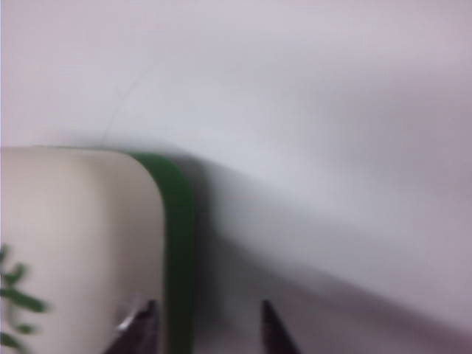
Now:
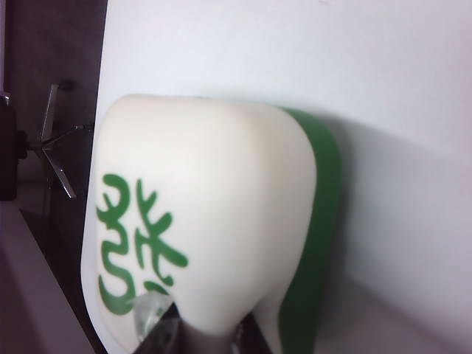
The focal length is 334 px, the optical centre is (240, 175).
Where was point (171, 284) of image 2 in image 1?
moved
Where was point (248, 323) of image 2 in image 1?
on the gripper
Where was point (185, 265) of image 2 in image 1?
moved
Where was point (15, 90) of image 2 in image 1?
out of view
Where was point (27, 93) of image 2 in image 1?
out of view
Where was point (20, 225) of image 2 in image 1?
out of view
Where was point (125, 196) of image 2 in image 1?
out of view
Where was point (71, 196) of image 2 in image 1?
out of view
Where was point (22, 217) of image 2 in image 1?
out of view
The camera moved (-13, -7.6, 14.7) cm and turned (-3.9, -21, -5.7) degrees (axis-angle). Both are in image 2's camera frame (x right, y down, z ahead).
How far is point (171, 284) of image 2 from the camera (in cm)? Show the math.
In image 1: it moved, so can't triangulate
Depth by eye ≈ 9.3 cm
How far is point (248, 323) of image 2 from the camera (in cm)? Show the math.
In image 1: it moves with the camera, so can't triangulate
Depth by eye ≈ 8.5 cm
